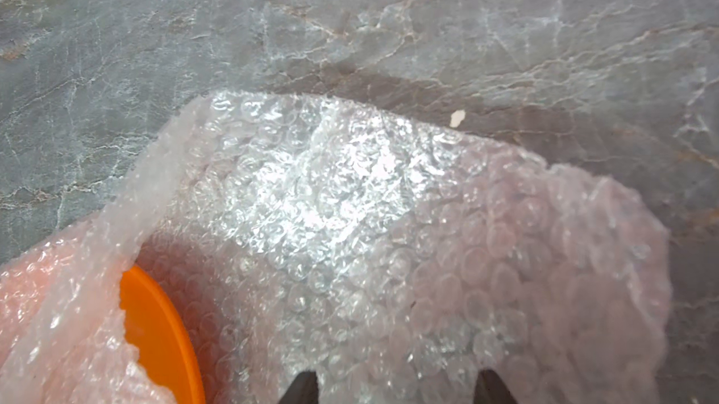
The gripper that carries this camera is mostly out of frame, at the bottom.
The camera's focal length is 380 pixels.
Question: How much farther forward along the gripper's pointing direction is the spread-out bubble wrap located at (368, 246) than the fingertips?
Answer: Still 2.4 inches.

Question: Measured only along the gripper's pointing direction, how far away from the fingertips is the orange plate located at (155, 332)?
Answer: Something like 1.9 inches.

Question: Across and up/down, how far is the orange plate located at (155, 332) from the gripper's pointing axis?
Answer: It's 3.7 inches left and 1.2 inches down in the gripper's frame.

